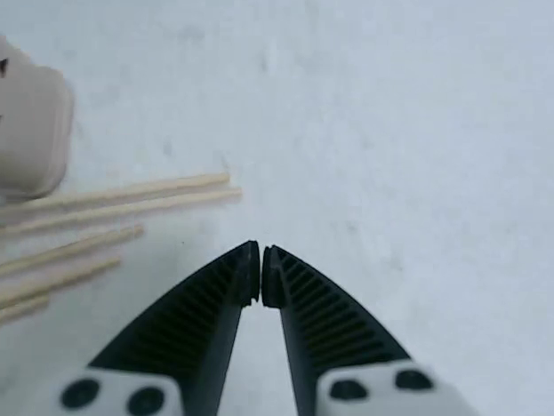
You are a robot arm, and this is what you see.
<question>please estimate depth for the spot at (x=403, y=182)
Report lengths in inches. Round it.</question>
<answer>The camera is 8 in from the spot at (x=403, y=182).</answer>
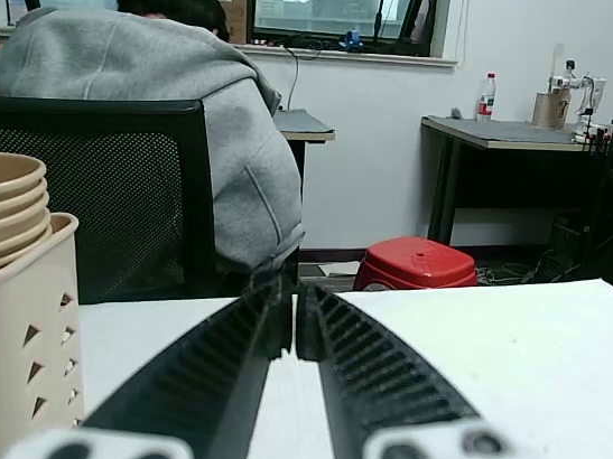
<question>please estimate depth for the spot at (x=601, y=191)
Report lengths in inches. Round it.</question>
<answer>The camera is 50 in from the spot at (x=601, y=191).</answer>
